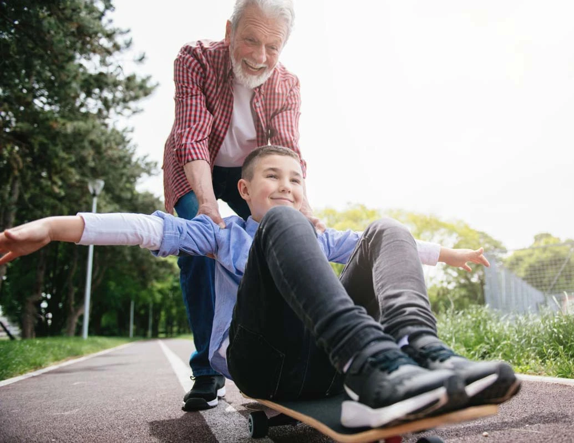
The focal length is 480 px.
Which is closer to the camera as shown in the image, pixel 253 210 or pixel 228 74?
pixel 253 210

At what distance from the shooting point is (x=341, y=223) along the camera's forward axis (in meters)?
35.1

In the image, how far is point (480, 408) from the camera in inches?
48.3

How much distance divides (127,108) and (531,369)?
41.6 feet

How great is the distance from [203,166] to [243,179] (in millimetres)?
330

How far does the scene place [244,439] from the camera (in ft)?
6.92

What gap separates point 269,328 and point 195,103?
5.82 feet

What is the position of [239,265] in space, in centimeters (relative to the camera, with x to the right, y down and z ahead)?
(-21, 20, 217)

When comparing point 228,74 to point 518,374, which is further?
point 518,374

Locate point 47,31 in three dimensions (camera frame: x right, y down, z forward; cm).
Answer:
(-472, -376, 943)

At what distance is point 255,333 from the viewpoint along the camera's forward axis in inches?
69.9

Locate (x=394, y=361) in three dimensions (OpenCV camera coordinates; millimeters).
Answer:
(294, 382, 1303)

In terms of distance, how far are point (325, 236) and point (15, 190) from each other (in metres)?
13.6

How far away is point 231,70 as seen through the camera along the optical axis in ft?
10.3

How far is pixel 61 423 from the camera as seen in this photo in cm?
259

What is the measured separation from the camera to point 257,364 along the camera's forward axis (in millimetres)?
1802

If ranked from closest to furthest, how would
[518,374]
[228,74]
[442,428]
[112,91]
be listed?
[442,428] < [228,74] < [518,374] < [112,91]

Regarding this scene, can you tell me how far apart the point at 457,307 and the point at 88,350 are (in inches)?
401

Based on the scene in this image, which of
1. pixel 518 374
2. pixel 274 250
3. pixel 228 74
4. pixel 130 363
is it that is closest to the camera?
pixel 274 250

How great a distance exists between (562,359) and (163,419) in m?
3.45

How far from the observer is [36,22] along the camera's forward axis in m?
9.22

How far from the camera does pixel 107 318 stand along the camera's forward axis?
50.1 metres

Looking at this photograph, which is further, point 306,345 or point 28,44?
point 28,44
